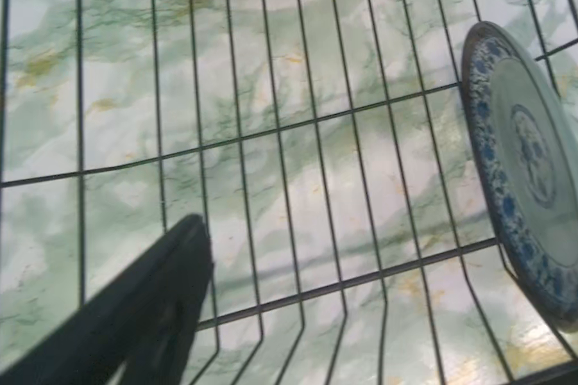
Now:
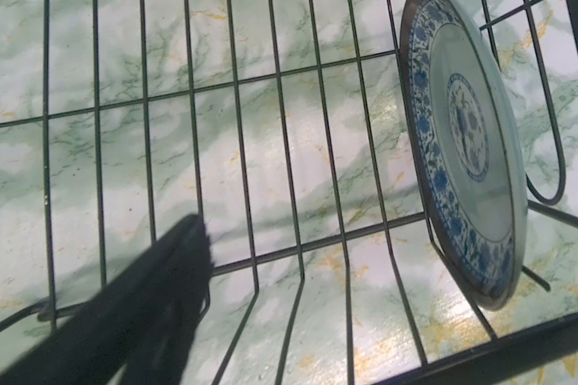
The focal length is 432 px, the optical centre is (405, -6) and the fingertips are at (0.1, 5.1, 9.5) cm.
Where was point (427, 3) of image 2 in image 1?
[486, 40]
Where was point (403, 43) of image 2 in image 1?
[465, 76]
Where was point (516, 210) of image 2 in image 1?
out of view
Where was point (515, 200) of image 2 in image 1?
out of view
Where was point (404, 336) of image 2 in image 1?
[484, 360]
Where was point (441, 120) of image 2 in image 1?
[506, 148]
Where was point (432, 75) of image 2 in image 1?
[494, 106]
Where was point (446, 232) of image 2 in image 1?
[518, 258]
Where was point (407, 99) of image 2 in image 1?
[471, 129]
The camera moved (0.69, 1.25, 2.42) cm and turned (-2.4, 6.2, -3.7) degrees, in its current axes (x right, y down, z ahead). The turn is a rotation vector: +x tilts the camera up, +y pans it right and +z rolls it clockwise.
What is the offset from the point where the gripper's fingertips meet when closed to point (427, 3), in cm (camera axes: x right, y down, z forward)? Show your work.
In image 1: (486, 40)
Lens distortion: small, but non-square pixels can throw off triangulation
Depth by eye: about 23.1 cm
Right of the camera = (x - centre x) * depth / focal length = (427 - 405) * 23.1 / 432 = 1.2 cm
Down from the camera = (y - centre y) * depth / focal length = (3 - (-6)) * 23.1 / 432 = 0.5 cm
Offset = (right, down, depth) - fingertips = (1.2, 0.5, 23.1) - (0.1, 5.1, 9.5) = (1.1, -4.6, 13.6) cm
Is that point where the fingertips would close? no
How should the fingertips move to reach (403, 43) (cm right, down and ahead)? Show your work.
In image 1: (465, 76)
Lens distortion: small, but non-square pixels can throw off triangulation
Depth by eye: about 28.7 cm
Right of the camera: about -0.1 cm
Down from the camera: about 3.1 cm
Offset = (right, down, depth) - fingertips = (-0.1, 3.1, 28.7) - (0.1, 5.1, 9.5) = (-0.2, -2.0, 19.2) cm
Is that point where the fingertips would close? no
